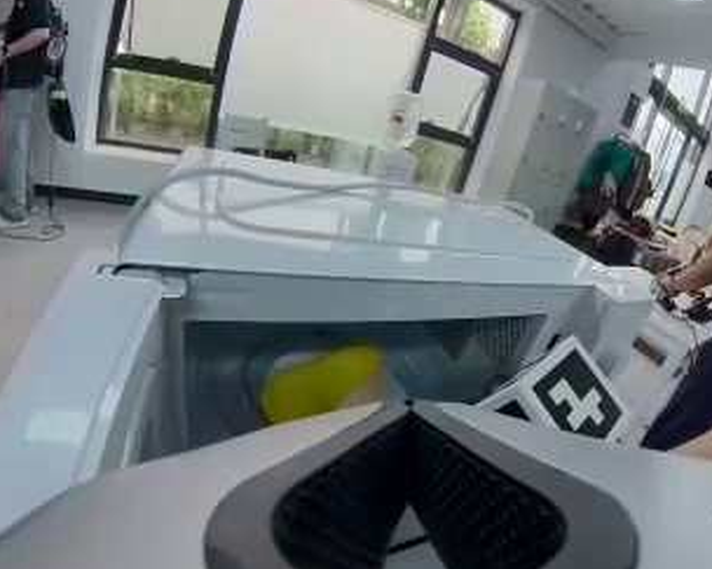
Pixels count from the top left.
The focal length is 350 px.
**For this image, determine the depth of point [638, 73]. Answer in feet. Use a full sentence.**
Seen from the camera, point [638, 73] lies at a depth of 10.5 feet.

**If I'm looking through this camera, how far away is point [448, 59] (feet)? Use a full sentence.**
From where the picture was taken, point [448, 59] is about 9.8 feet away.

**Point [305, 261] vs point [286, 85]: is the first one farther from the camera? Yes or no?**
no

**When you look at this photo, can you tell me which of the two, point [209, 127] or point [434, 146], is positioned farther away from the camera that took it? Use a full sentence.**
Ranking point [209, 127] and point [434, 146] by depth, the farther comes out as point [434, 146].

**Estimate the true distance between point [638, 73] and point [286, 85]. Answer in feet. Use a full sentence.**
The distance separating point [638, 73] and point [286, 85] is roughly 14.5 feet.

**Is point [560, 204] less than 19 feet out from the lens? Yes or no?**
yes

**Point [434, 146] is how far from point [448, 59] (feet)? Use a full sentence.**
The 3D distance between point [448, 59] and point [434, 146] comes to 3.0 feet.

